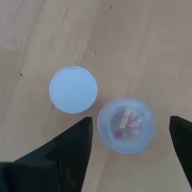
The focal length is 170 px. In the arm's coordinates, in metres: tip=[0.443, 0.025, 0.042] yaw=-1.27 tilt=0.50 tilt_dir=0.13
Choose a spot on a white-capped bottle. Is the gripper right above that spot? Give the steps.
White-capped bottle: at (73, 90)
Going straight down, the gripper lands at: (133, 124)
Error right in the image ≈ -0.036 m
Error up in the image ≈ 0.019 m
Image right, in the arm's axes = (cos(yaw), sin(yaw)) = (cos(-1.27), sin(-1.27)) = (0.296, -0.955)
Image up, in the arm's axes = (-sin(yaw), cos(yaw)) = (0.955, 0.296)
Move = error right × image right + error up × image up = -0.036 × (0.296, -0.955) + 0.019 × (0.955, 0.296) = (0.007, 0.040) m
Target = tip + move = (0.443, 0.025) + (0.007, 0.040) = (0.450, 0.065) m
Distance to move = √(0.007² + 0.040²) = 0.041 m
Lined up (within 0.02 m)? 0.041 ≥ 0.02, so no
